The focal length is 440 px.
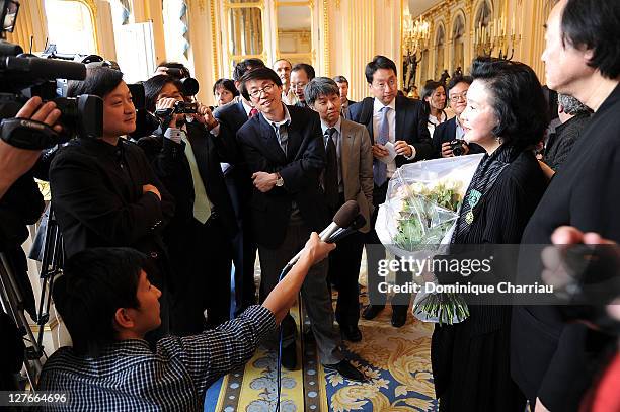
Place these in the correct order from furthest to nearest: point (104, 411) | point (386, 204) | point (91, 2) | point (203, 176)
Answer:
point (91, 2) → point (203, 176) → point (386, 204) → point (104, 411)

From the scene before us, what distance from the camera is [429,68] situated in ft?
42.9

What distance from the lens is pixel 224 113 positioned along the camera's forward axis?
2586mm

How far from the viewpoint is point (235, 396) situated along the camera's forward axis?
2164 millimetres

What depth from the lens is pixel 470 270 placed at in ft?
4.60

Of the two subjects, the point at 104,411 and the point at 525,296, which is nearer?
the point at 104,411

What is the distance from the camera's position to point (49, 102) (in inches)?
37.0

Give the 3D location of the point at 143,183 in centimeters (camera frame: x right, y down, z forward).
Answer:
(-60, -8, 160)

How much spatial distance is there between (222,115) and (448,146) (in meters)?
1.31

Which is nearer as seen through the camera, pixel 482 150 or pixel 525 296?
pixel 525 296

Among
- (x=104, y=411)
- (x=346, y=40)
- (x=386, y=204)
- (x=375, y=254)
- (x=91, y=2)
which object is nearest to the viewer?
(x=104, y=411)

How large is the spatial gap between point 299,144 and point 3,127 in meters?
1.50

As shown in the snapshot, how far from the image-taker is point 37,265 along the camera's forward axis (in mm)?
2096

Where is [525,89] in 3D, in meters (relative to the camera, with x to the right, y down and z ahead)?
(0.65, -0.35, 1.34)

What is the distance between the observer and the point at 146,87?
7.11ft

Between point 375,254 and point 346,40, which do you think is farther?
point 346,40

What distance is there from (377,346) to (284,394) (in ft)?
2.19

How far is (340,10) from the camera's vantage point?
8.18 meters

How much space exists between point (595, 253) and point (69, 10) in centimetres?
599

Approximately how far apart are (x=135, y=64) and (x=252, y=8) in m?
4.43

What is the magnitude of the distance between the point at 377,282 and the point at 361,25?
6.09 meters

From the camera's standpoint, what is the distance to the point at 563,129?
1.99m

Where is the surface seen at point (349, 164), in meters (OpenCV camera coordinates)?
(0.22, -0.24, 2.54)
